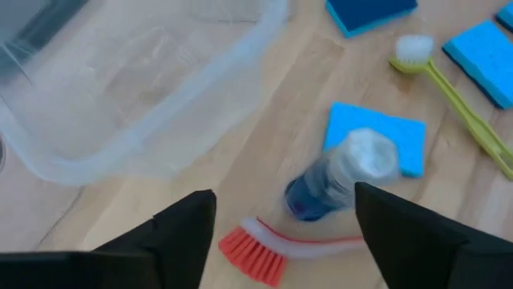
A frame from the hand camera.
Q1. In this wrist-cam shot, is the yellow brush at [475, 120] on the left or the right side of the fingers?
A1. Right.

Q2. In the wrist view, how should the gripper be shifted to sit in line with the red brush at [252, 253]?
A2. Left: 16 mm, then down: 120 mm.

Q3. What is the Euclidean distance from the gripper fingertips to the blue sponge at [407, 143]?
A3. 227 mm.

